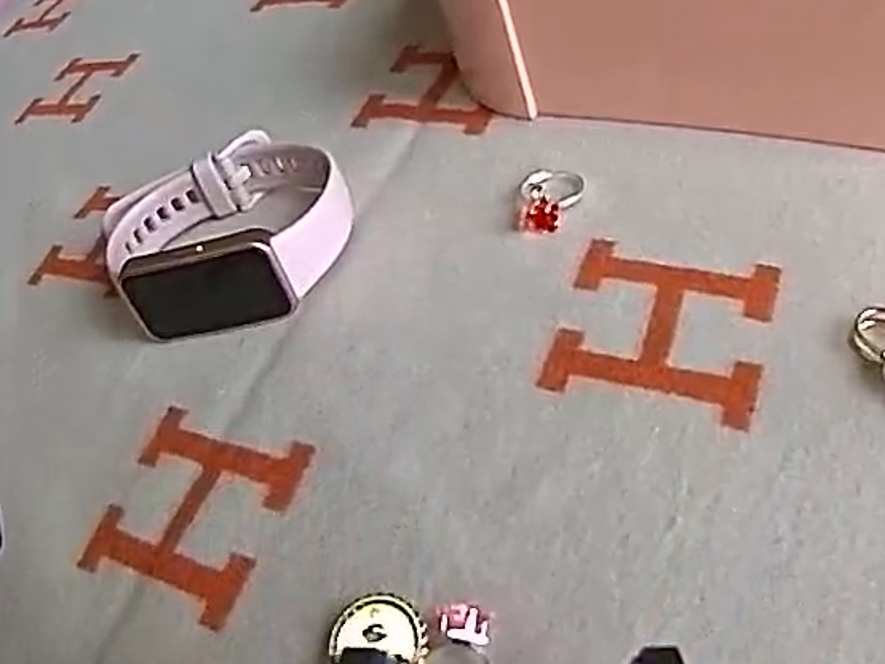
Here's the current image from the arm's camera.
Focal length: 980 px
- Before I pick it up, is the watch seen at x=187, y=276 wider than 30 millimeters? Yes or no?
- Yes.
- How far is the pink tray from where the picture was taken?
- 204 millimeters.
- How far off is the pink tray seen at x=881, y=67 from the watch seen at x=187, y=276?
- 170 millimeters.
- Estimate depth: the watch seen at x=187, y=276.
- 221 millimeters.
